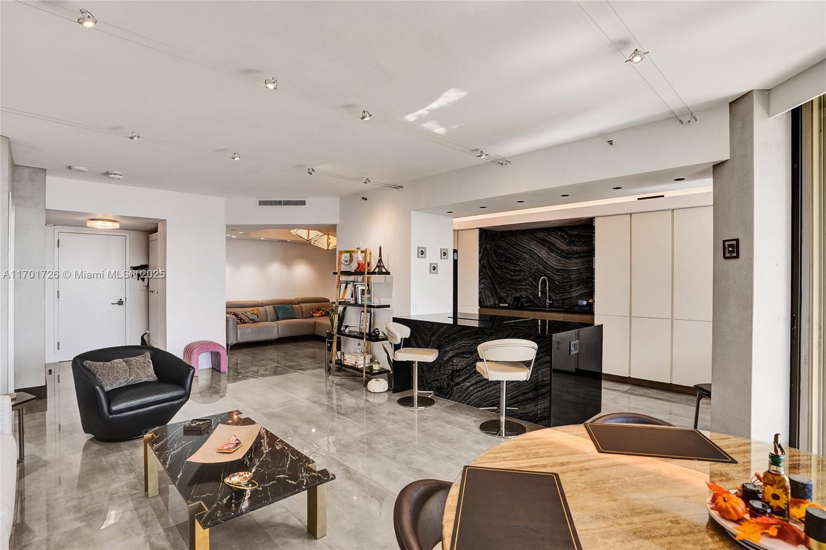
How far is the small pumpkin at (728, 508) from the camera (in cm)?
98.5
